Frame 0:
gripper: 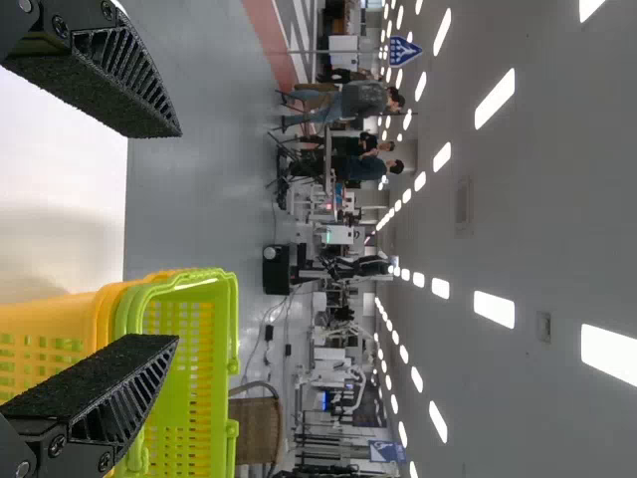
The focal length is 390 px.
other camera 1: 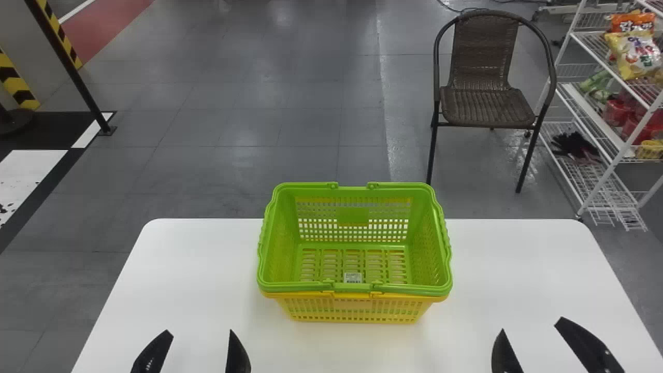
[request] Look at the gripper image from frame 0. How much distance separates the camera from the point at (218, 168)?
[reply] 3.1 meters
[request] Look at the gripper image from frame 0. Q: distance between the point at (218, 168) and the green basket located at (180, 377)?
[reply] 2.7 meters
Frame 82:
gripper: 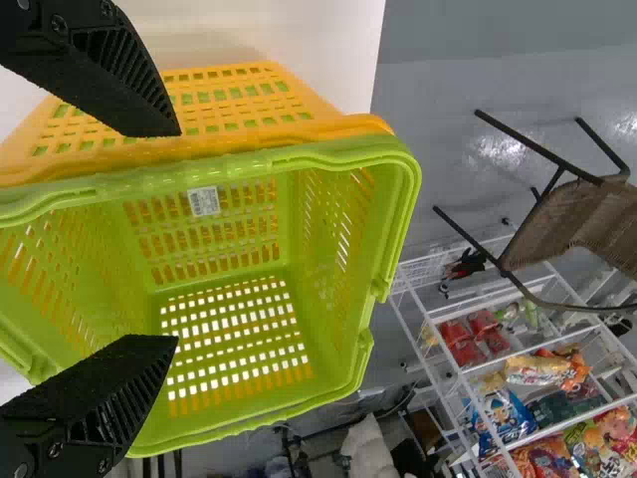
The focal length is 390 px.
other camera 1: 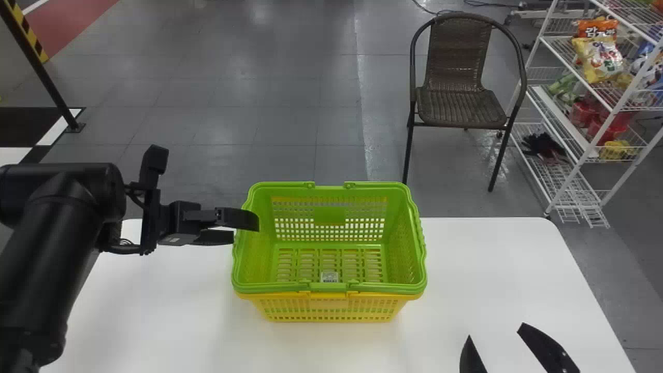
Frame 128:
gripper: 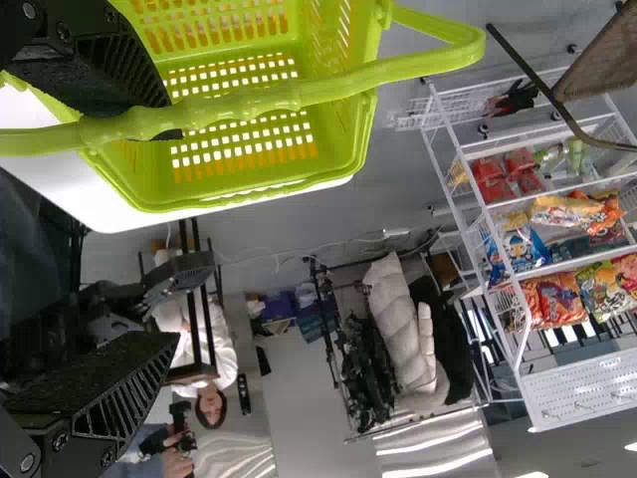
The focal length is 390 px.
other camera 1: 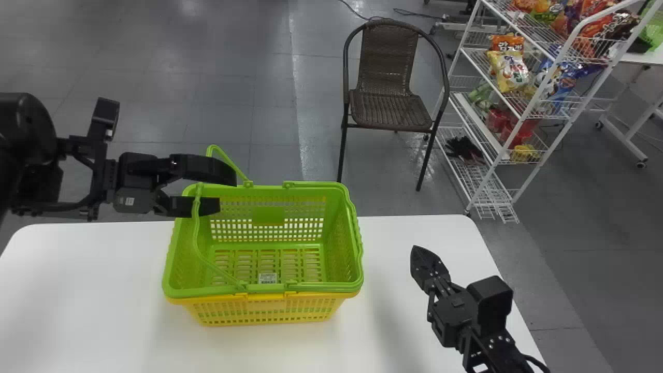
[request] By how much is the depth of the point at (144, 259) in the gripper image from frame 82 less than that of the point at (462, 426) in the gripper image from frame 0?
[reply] 5.0 meters
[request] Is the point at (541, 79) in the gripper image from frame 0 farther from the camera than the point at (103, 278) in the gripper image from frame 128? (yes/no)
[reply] yes
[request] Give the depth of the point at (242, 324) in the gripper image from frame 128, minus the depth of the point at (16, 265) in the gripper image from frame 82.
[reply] 3.7 meters
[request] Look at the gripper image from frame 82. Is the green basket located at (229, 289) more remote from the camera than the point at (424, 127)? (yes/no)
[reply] no
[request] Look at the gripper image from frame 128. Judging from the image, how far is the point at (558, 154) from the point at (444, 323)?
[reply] 2.0 meters
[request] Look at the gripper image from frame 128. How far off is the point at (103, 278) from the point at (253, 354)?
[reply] 1.6 meters
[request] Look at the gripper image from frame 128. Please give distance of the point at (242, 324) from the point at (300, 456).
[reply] 1.6 meters
